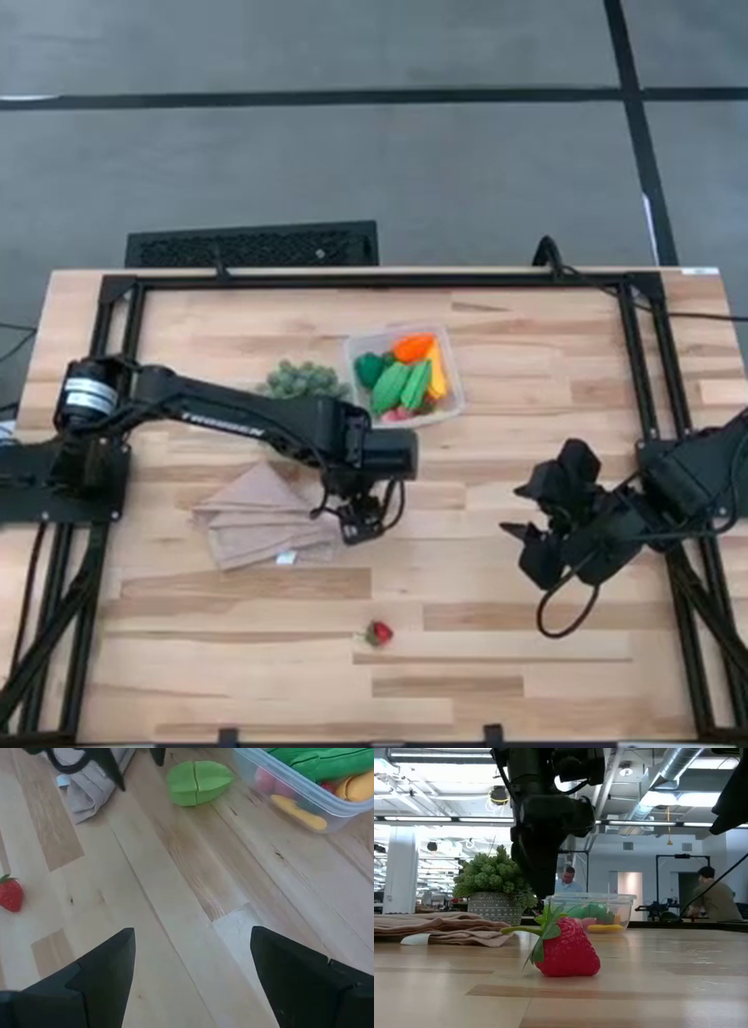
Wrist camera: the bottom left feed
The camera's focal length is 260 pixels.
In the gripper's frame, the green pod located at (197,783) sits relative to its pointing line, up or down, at 0.069 meters up.
